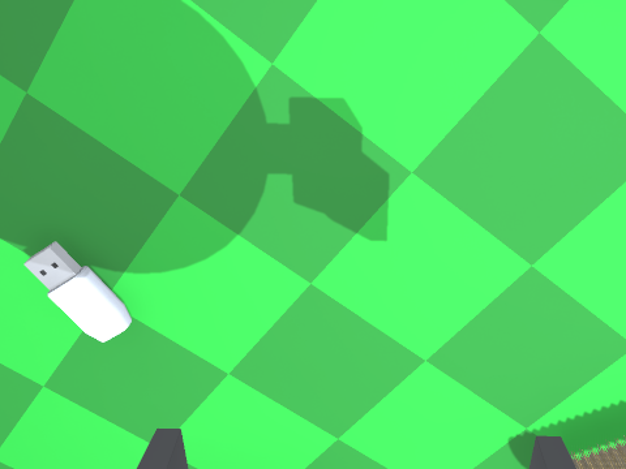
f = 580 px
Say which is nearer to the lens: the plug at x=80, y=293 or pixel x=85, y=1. pixel x=85, y=1
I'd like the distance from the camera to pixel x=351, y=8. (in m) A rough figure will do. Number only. 0.15
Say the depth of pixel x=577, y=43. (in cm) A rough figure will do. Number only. 15
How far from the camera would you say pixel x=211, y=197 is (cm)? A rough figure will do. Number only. 18
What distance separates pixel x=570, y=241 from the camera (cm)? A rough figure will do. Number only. 18
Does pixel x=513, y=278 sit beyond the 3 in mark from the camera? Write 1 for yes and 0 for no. 1
